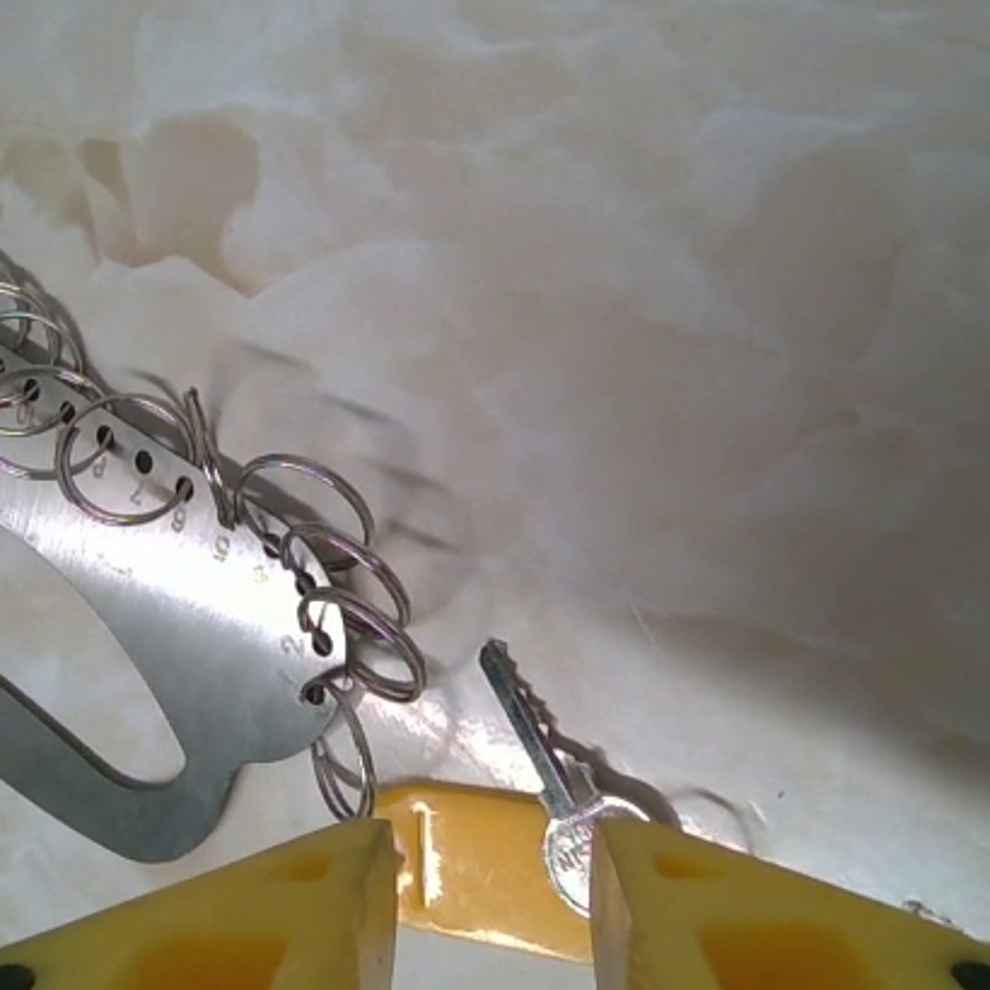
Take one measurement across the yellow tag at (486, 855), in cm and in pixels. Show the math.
Physical size ≈ 2.5 cm
Endpoints: (472, 940), (498, 787)
Size in pixels = √((498 − 472)² + (940 − 787)²) = 155 px
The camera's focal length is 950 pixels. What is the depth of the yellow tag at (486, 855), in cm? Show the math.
Depth = focal length × physical size ÷ size in pixels = 950 × 2.5 ÷ 155 = 15.3 cm
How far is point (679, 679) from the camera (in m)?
0.13
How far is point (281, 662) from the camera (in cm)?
15.8
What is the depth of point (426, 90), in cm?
13.8
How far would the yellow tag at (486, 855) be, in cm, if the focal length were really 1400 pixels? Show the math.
Depth = focal length × physical size ÷ size in pixels = 1400 × 2.5 ÷ 155 = 22.6 cm
